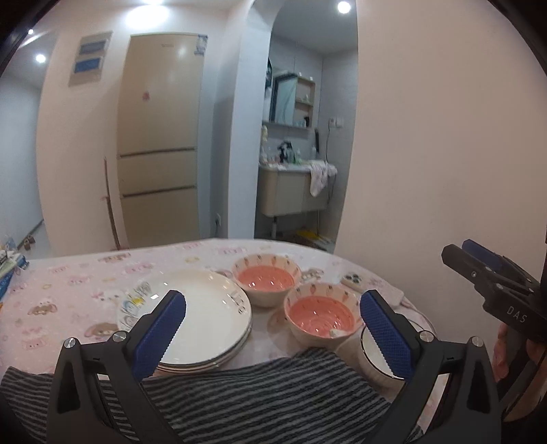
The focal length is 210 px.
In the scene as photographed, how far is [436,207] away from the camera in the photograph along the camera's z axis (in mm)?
394

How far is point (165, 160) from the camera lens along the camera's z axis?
42.73 inches

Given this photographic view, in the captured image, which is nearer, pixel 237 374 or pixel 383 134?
pixel 237 374

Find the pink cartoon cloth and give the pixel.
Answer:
(85, 283)

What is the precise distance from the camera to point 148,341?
0.213 feet

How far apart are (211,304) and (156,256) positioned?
245mm

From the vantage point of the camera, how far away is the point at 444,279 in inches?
15.31

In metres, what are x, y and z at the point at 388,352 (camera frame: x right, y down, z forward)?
(0.050, 0.053, 0.070)

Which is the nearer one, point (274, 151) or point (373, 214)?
point (373, 214)

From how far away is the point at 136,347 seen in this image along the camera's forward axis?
0.188 ft

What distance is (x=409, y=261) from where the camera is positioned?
1.585ft

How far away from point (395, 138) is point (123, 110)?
131.0 centimetres

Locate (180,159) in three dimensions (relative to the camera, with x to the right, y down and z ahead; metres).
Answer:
(-0.567, -0.433, 1.135)

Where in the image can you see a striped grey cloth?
(256, 400)

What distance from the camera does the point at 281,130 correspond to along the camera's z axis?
196.1cm

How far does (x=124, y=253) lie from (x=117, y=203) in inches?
41.95

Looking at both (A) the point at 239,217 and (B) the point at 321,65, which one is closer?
(A) the point at 239,217

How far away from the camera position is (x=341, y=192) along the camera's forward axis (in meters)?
2.088

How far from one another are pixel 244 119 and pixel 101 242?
1550 millimetres
